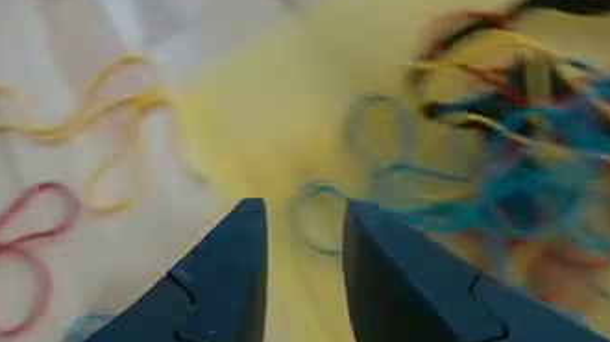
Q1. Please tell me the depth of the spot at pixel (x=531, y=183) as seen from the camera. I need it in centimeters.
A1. 24.9 centimeters

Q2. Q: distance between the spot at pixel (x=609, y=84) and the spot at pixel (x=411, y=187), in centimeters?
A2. 9.2 centimeters

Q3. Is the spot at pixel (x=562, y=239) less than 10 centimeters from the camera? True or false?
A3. False

